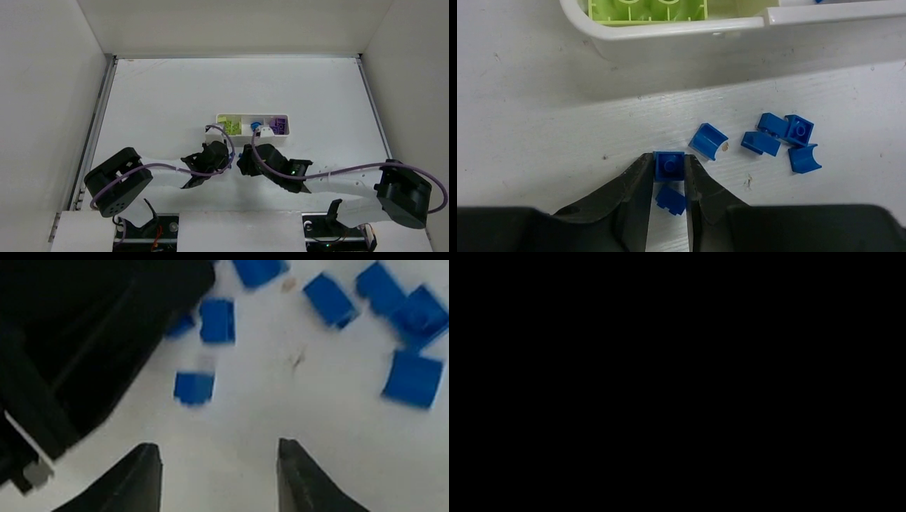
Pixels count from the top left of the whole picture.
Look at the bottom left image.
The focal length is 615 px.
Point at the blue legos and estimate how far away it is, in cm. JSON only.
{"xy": [414, 378], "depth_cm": 19.4}
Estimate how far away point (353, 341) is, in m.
0.206
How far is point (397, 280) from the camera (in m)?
0.201
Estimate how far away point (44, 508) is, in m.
0.256
